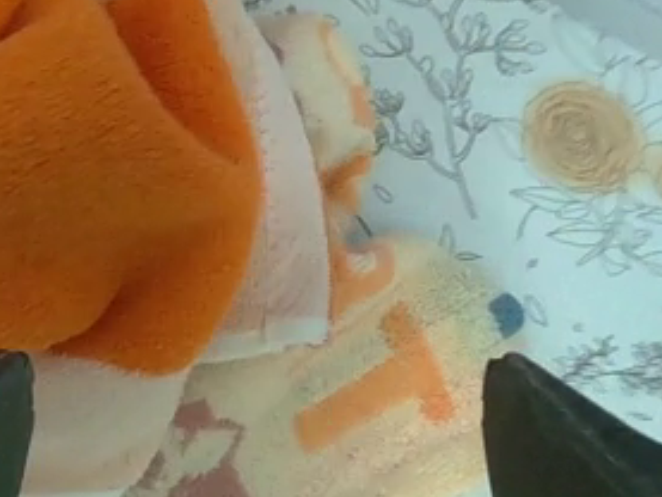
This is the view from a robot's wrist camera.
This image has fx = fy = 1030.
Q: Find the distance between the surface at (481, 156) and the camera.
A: 333 mm
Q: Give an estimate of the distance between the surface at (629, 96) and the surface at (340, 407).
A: 148 mm
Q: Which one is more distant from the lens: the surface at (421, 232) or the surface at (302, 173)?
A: the surface at (421, 232)
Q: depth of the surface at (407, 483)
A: 292 mm
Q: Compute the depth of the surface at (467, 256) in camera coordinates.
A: 321 mm
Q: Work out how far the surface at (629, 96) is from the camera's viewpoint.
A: 349 mm
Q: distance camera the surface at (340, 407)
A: 290 mm
